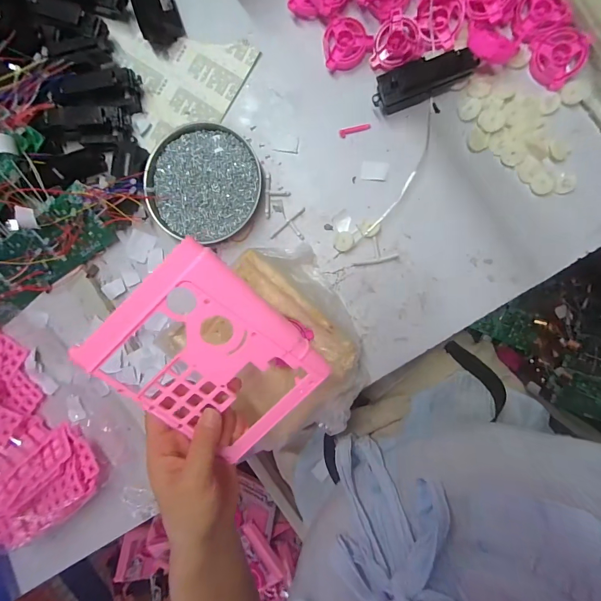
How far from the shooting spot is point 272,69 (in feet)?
1.315

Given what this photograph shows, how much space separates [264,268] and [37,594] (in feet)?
3.853

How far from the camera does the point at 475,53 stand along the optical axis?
35.0 centimetres

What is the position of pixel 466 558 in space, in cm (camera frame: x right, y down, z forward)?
(11.1, 17.2, 22.8)

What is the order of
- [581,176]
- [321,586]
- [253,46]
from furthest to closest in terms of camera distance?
[253,46] → [581,176] → [321,586]

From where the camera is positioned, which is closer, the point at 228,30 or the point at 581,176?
the point at 581,176

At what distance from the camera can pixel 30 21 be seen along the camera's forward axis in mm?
385

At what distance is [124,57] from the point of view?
1.390 ft

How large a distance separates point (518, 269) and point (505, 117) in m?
0.161

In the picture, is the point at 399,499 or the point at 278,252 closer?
the point at 399,499

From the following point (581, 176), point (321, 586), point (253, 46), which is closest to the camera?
point (321, 586)

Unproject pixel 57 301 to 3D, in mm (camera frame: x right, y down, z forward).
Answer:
(-313, 2, 440)

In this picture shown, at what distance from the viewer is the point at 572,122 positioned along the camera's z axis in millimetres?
361

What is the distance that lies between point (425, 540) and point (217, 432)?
0.550 ft

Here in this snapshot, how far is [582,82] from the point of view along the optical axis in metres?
0.355

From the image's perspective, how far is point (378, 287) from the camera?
39.5 cm

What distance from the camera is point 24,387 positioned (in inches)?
17.50

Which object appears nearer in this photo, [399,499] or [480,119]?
[399,499]

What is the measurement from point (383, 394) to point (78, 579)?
1.133m

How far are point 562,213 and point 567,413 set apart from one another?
0.428 metres

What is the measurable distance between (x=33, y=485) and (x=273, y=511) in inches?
20.11

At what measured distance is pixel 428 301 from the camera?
0.389 meters

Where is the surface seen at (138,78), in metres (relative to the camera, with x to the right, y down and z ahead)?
(-0.191, -0.261, 0.403)
